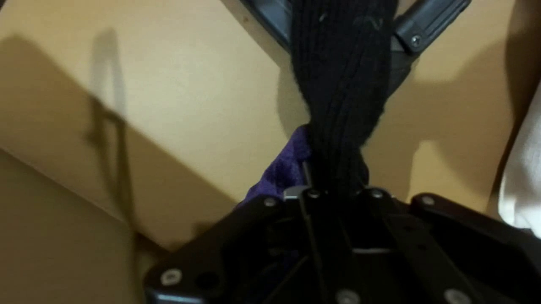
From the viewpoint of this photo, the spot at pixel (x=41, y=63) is 23.7 centimetres away.
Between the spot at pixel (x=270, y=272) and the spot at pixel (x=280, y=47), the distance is 15.2 centimetres.
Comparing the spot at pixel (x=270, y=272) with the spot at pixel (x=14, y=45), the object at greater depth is the spot at pixel (x=14, y=45).
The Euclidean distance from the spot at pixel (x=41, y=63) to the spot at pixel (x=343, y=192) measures 24.5 centimetres.
